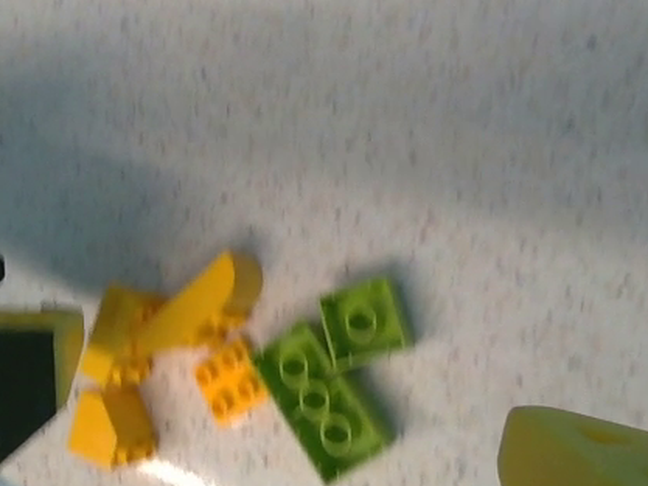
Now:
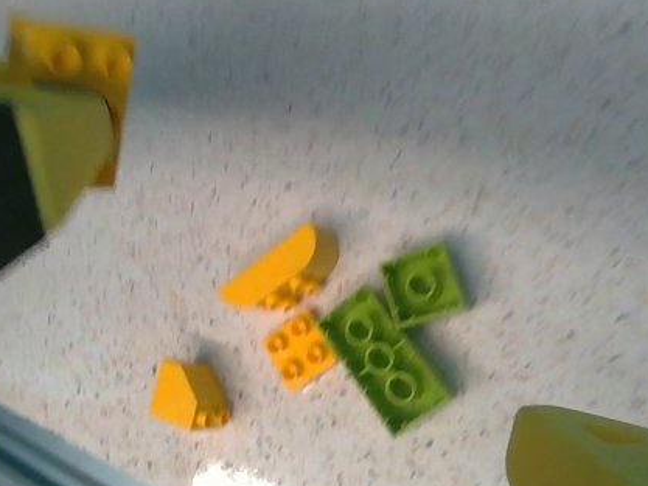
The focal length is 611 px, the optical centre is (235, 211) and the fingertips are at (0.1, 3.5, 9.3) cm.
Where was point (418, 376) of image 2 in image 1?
[355, 419]
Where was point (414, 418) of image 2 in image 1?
[348, 465]
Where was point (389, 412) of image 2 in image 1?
[322, 459]
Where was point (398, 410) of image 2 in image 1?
[332, 458]
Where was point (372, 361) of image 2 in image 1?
[306, 400]
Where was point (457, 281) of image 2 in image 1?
[400, 316]
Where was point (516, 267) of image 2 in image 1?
[465, 302]
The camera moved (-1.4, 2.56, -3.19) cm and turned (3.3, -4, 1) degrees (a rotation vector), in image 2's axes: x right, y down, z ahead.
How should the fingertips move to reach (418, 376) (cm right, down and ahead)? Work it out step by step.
Match in image 1: (355, 419)
Lens distortion: small
Corrected for the turn = (355, 419) rotated by (-3.3, 4, -1) degrees = (407, 460)
Disparity in y = 460 - 376 = 84 px
Pixels from centre = 460 - 211 = 249 px
Depth = (focal length * move down - pixels from centre * move ahead) / disparity = (611 * 2.56 - 249 * (-3.19)) / 84 = (1564.16 - (-794.31)) / 84 = 2358.47 / 84 = 28.1 cm
Right of the camera = (x - centre x) * depth / focal length = (418 - 235) * 28.1 / 611 = 8.4 cm
Down from the camera = (y - centre y) * depth / focal length = (376 - 211) * 28.1 / 611 = 7.6 cm
Offset = (right, down, depth) - fingertips = (8.4, 7.6, 28.1) - (0.1, 3.5, 9.3) = (8.3, 4.1, 18.8) cm
Between the fingers? no
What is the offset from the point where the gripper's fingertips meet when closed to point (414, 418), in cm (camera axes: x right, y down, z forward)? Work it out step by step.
Match in image 1: (348, 465)
Lens distortion: small
Corrected for the turn = (348, 465) rotated by (-3.3, 4, -1) degrees = (401, 509)
Disparity in y = 509 - 418 = 91 px
Pixels from centre = 509 - 211 = 298 px
Depth = (focal length * move down - pixels from centre * move ahead) / disparity = (611 * 2.56 - 298 * (-3.19)) / 91 = (1564.16 - (-950.62)) / 91 = 2514.78 / 91 = 27.6 cm
Right of the camera = (x - centre x) * depth / focal length = (414 - 235) * 27.6 / 611 = 8.1 cm
Down from the camera = (y - centre y) * depth / focal length = (418 - 211) * 27.6 / 611 = 9.4 cm
Offset = (right, down, depth) - fingertips = (8.1, 9.4, 27.6) - (0.1, 3.5, 9.3) = (8.0, 5.9, 18.3) cm
Between the fingers? no
